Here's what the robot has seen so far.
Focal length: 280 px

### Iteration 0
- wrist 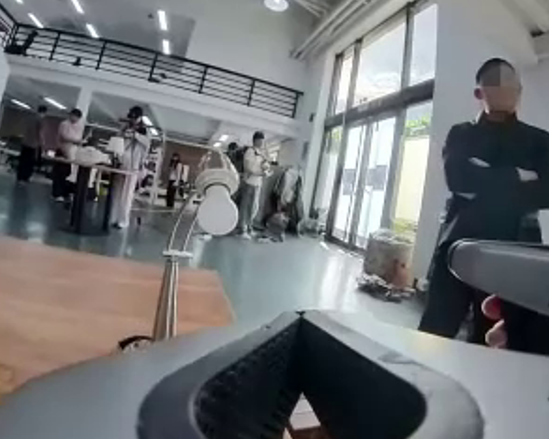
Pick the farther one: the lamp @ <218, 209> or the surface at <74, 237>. the surface at <74, 237>
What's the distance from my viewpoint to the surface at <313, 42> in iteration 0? 6.29 meters
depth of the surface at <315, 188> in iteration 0 6.61 meters

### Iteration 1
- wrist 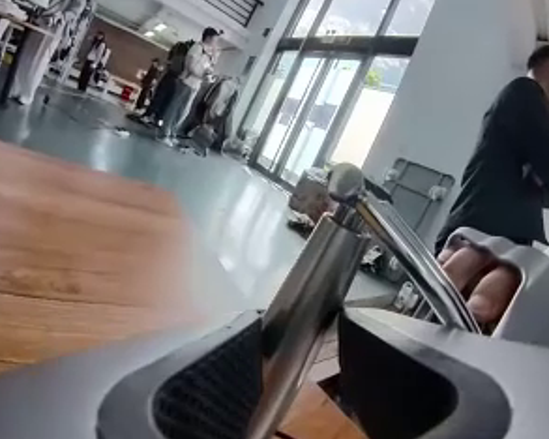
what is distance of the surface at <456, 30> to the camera 2.41 meters
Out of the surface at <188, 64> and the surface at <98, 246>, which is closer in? the surface at <98, 246>
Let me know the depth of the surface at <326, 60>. 4.48 meters
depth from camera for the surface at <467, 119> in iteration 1 2.35 meters
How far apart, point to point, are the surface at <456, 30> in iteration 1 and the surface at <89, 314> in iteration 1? 3.84 meters
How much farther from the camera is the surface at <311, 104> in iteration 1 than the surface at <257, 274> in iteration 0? 1.49 meters
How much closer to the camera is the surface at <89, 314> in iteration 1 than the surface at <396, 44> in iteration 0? 4.07 meters
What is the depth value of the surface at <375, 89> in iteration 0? 4.91 meters
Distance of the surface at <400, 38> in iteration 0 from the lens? 4.27 meters
